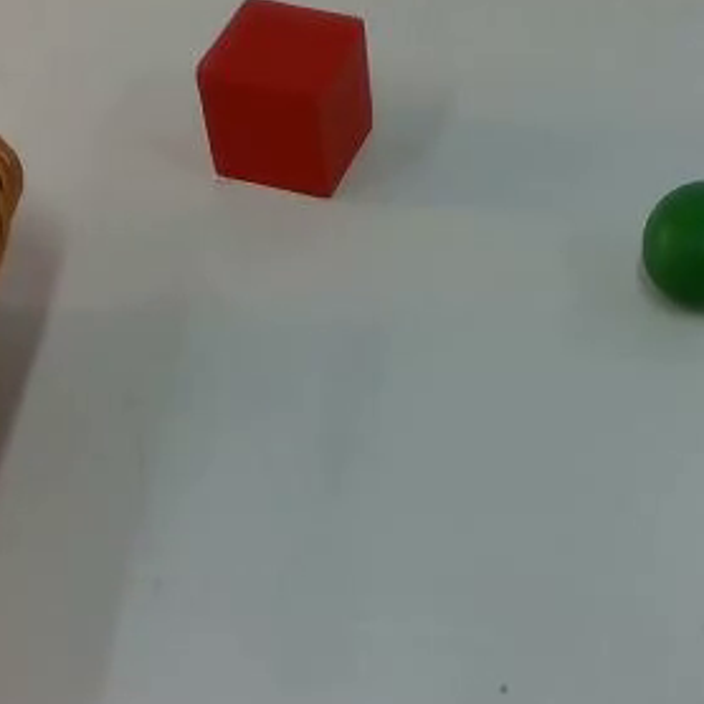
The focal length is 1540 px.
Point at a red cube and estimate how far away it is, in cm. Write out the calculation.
Pixel: (284, 84)
Endpoints: (267, 183), (301, 9)
Span in the image = sqrt((301 - 267)^2 + (183 - 9)^2) = 177 px
Physical span: about 6.5 cm
Distance = focal length * physical span / span in the image = 1540 * 6.5 / 177 = 56.6 cm
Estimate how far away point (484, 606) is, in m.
0.46
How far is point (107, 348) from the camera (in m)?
0.53
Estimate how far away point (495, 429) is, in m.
0.50
